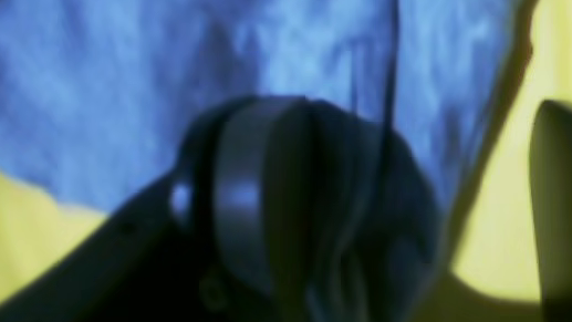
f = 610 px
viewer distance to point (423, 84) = 10.4 centimetres
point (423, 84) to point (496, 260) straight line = 3.7 centimetres
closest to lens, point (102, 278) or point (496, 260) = point (102, 278)
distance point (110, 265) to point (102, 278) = 0.3 centimetres
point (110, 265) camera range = 7.8 centimetres
